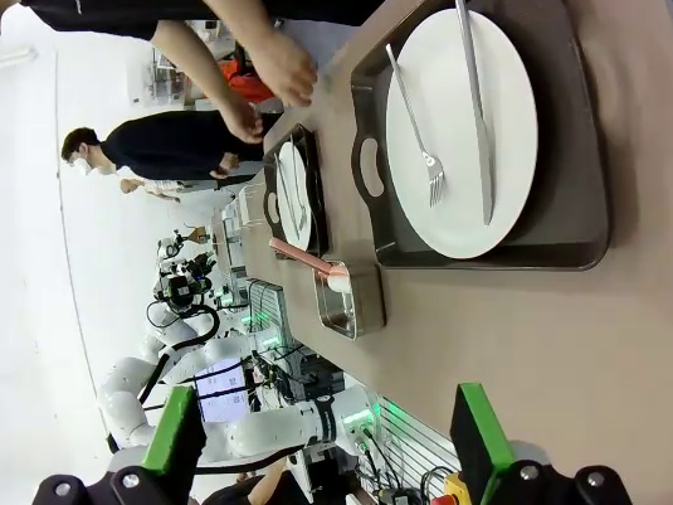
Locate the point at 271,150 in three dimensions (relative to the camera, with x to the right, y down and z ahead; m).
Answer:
(-0.177, -0.278, 1.211)

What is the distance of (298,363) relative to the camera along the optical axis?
2.291 meters

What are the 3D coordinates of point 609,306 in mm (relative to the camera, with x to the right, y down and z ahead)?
(220, 41, 320)

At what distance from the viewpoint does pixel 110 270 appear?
4.489 metres

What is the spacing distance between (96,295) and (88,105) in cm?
214.3

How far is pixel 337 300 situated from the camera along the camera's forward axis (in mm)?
854

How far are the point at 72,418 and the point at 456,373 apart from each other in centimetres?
486.3

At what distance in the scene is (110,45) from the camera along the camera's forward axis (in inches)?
179.35

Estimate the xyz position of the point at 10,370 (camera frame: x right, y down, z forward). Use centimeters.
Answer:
(-346.9, 120.9, 385.3)

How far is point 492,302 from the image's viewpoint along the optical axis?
46.6 centimetres

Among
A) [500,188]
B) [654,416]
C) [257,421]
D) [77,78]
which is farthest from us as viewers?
[77,78]

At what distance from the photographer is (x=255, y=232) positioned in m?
2.431

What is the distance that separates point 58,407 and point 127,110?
336.1cm

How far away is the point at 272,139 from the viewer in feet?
4.148

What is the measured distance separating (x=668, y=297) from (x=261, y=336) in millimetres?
2299

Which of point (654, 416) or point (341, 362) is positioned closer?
point (654, 416)

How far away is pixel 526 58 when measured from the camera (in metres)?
0.360

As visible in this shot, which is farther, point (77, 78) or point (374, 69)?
point (77, 78)

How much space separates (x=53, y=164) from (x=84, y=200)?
577 millimetres

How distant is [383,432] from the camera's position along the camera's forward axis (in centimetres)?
113.8

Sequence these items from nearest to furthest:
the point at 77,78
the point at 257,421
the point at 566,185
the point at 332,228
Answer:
the point at 566,185 < the point at 332,228 < the point at 257,421 < the point at 77,78

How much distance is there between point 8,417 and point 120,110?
3627mm

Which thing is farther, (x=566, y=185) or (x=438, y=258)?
(x=438, y=258)
